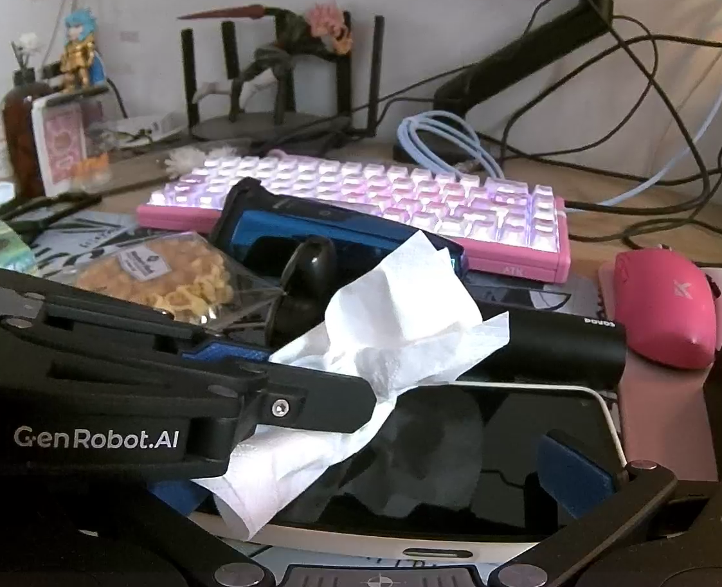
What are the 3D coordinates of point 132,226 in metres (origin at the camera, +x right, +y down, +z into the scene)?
(-0.192, -0.058, 0.369)

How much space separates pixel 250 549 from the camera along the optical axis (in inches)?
5.31

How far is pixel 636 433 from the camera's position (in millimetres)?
173

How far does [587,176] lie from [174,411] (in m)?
0.537

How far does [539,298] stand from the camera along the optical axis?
0.267 m

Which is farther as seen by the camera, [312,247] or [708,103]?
[708,103]

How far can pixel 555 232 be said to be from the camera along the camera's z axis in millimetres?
291

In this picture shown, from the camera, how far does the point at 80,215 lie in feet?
1.326

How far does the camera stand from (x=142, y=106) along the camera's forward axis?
2.344 ft

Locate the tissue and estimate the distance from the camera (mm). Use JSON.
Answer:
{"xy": [388, 339], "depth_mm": 158}

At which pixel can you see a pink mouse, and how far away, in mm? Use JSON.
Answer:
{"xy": [664, 307], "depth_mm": 209}

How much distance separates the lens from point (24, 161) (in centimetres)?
46.1

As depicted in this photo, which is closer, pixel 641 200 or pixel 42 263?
pixel 42 263

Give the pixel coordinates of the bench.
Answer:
[704,209]

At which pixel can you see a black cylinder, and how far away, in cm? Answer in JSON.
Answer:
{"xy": [555, 345], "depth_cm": 18.5}

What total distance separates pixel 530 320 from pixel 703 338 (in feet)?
0.340

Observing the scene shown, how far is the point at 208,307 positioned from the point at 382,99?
0.437 meters

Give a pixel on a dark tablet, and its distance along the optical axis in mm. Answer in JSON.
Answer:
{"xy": [503, 454], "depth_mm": 156}

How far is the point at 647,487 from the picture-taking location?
78mm

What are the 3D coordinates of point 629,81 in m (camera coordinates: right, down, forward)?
(0.312, -0.256, 0.464)

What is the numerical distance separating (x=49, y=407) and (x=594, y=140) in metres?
0.597

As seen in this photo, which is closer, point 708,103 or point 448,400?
point 448,400
